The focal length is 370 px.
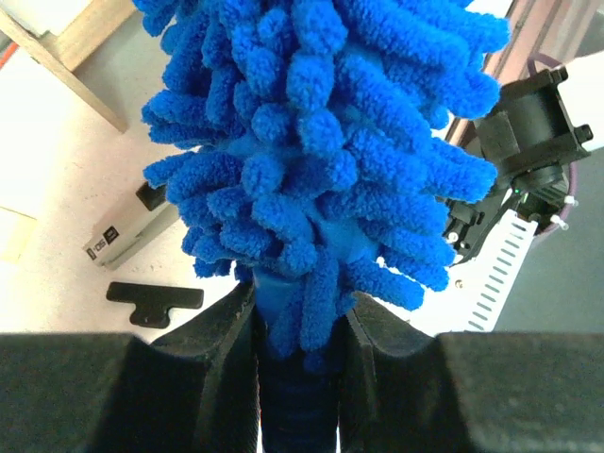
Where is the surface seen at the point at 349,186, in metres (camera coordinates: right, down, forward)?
(0.010, -0.009, 0.080)

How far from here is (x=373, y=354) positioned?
6.4 cm

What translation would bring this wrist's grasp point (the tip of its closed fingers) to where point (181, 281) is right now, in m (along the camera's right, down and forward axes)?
(-0.128, 0.042, 0.249)

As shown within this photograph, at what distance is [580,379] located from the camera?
32 mm

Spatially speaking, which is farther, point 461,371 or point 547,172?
point 547,172

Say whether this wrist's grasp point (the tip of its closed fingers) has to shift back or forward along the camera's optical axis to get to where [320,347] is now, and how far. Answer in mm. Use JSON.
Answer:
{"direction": "back", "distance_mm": 53}

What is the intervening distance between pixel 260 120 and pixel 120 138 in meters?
0.406

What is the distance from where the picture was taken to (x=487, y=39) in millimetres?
77

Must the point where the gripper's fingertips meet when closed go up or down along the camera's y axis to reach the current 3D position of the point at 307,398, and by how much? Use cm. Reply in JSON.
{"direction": "down", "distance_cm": 3.0}

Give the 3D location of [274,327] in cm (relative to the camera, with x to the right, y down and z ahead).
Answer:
(-0.8, 2.7, 10.0)

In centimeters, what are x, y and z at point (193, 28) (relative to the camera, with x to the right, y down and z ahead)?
(-2.6, -4.7, 8.7)

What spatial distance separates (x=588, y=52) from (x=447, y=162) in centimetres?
51.3

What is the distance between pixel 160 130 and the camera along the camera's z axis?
104mm

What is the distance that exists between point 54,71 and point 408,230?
1.104 feet

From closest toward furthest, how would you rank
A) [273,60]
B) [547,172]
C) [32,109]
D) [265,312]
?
[273,60] → [265,312] → [547,172] → [32,109]

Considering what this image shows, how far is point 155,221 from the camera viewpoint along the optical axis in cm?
38.6

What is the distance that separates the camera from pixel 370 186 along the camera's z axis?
0.276ft

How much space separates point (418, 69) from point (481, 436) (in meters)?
0.068

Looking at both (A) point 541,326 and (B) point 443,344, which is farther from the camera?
(A) point 541,326

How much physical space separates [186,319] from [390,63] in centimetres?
37.0

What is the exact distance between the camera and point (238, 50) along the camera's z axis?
7.6cm

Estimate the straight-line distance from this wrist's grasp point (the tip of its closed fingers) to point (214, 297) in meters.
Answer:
0.270

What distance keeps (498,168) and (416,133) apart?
0.883 ft

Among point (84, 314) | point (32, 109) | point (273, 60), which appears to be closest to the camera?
point (273, 60)

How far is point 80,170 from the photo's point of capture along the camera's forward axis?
416mm

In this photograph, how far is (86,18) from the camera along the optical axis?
30.9 cm

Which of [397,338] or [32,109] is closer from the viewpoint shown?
[397,338]
